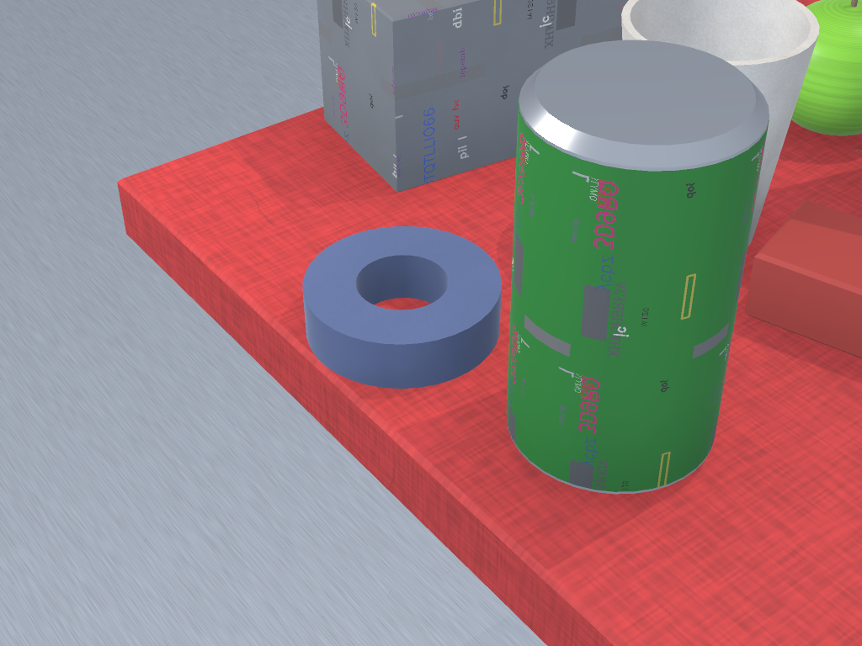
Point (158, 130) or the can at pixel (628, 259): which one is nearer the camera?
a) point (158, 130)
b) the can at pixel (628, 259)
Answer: b)
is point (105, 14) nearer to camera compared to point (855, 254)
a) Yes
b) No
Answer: b)
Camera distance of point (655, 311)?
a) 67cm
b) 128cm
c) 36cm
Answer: c)
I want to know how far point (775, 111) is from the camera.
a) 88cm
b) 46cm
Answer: b)
